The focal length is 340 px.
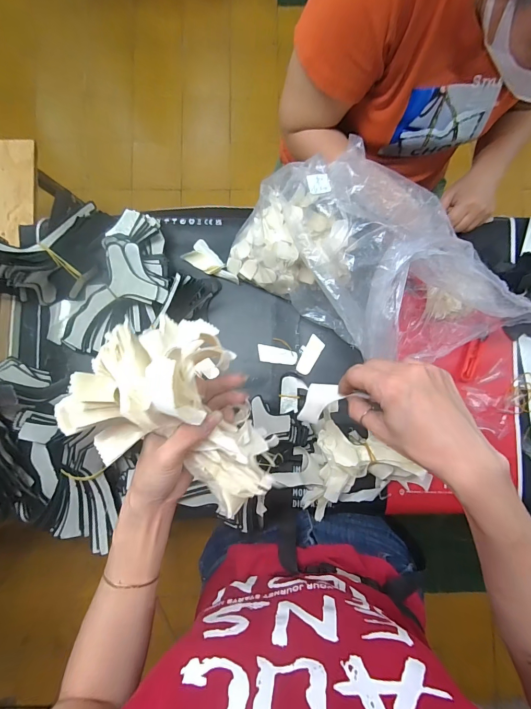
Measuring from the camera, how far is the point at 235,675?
20.6 centimetres

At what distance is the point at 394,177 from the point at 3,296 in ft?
2.17

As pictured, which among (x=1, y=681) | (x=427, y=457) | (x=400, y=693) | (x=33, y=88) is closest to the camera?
(x=400, y=693)

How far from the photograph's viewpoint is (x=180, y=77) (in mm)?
1415

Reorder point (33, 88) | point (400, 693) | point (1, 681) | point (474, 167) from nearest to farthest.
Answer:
point (400, 693)
point (474, 167)
point (1, 681)
point (33, 88)

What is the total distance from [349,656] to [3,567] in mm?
1501

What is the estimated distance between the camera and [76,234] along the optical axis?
0.57 meters

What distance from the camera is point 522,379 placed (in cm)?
59.0

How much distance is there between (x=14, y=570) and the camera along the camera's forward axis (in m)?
1.19

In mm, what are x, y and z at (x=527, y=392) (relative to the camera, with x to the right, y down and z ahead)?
(458, 69, 588)

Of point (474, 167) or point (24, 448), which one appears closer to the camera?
point (24, 448)

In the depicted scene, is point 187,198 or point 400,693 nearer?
point 400,693

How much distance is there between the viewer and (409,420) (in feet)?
0.84

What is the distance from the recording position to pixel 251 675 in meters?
0.21

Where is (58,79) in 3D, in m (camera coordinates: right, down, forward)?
(-0.795, -1.049, 1.369)

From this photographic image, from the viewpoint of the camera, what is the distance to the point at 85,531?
18.58 inches

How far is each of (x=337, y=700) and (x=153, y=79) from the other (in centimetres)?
185.2

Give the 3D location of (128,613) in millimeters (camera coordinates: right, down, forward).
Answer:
(-127, 241, 299)

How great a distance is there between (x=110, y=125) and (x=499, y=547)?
1.73 meters

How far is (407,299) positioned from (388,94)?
11.32 inches

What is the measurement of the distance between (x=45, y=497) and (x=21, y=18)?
1.84 metres

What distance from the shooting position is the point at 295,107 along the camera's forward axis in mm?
536

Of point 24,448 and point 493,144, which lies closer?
point 24,448
